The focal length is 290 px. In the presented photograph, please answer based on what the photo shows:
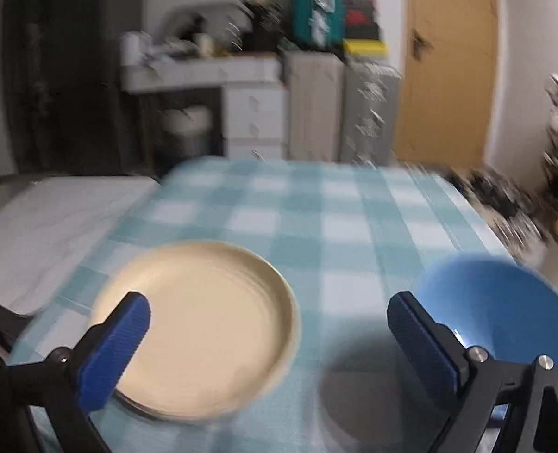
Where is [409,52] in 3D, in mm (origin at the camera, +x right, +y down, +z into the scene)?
(987, -1273, 1654)

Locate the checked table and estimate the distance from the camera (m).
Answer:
(317, 204), 0.521 m

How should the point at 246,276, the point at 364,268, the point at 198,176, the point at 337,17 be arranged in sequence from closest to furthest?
the point at 246,276
the point at 364,268
the point at 198,176
the point at 337,17

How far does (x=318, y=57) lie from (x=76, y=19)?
5.207 ft

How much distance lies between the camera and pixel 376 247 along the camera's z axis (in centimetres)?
40.9

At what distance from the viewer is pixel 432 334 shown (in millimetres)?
79

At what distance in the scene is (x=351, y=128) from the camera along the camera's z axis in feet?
4.964

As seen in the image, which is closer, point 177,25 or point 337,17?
point 337,17

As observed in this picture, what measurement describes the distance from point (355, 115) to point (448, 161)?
1.213 metres

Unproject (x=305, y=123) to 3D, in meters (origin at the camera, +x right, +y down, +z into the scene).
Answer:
(0.152, -0.576, 1.522)

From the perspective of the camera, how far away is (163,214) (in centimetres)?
47.5

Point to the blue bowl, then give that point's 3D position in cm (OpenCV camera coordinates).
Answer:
[503,311], at (22.4, 8.8, 21.0)

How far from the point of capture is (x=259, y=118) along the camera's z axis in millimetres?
1531

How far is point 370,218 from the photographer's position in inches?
19.10

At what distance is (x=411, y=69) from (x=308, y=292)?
6.908ft

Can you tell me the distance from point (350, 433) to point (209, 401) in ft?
0.393

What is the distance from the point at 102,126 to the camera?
150.6 centimetres

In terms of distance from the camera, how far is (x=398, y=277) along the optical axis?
0.350 metres

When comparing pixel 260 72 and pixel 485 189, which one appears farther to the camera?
pixel 485 189
